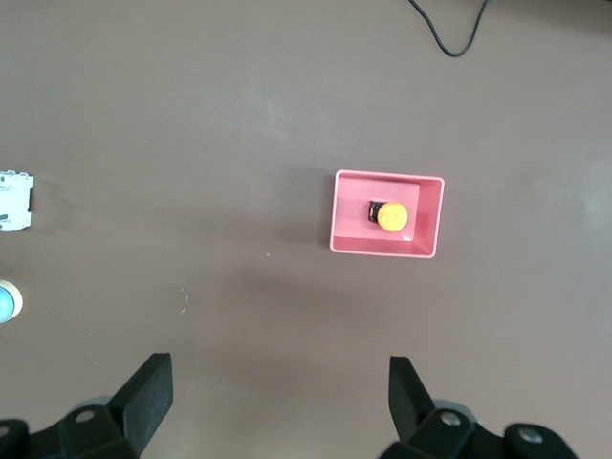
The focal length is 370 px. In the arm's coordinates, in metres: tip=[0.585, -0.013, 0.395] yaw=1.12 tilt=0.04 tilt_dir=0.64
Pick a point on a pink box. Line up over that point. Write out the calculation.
Pink box: at (356, 234)
Spot straight below the gripper: (289, 235)
Error right in the picture ≈ 0.102 m
Error up in the picture ≈ -0.001 m
Picture right, in the arm's axes = (cos(yaw), sin(yaw)) = (cos(1.12), sin(1.12)) = (0.436, 0.900)
Picture up, in the arm's axes = (-sin(yaw), cos(yaw)) = (-0.900, 0.436)
Move = error right × picture right + error up × picture up = 0.102 × (0.436, 0.900) + (-0.001) × (-0.900, 0.436) = (0.045, 0.091) m
New position = tip + move = (0.585, -0.013) + (0.045, 0.091) = (0.630, 0.078) m
Length of the move = √(0.045² + 0.091²) = 0.102 m
Lined up before moving (within 0.02 m)? 0.102 ≥ 0.02, so no
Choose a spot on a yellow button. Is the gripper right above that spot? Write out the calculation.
Yellow button: at (392, 212)
Spot straight below the gripper: (289, 235)
Error right in the picture ≈ 0.130 m
Error up in the picture ≈ 0.041 m
Picture right, in the arm's axes = (cos(yaw), sin(yaw)) = (cos(1.12), sin(1.12)) = (0.436, 0.900)
Picture up, in the arm's axes = (-sin(yaw), cos(yaw)) = (-0.900, 0.436)
Move = error right × picture right + error up × picture up = 0.130 × (0.436, 0.900) + 0.041 × (-0.900, 0.436) = (0.020, 0.135) m
New position = tip + move = (0.585, -0.013) + (0.020, 0.135) = (0.605, 0.122) m
Length of the move = √(0.020² + 0.135²) = 0.136 m
Lined up (within 0.02 m)? 0.136 ≥ 0.02, so no
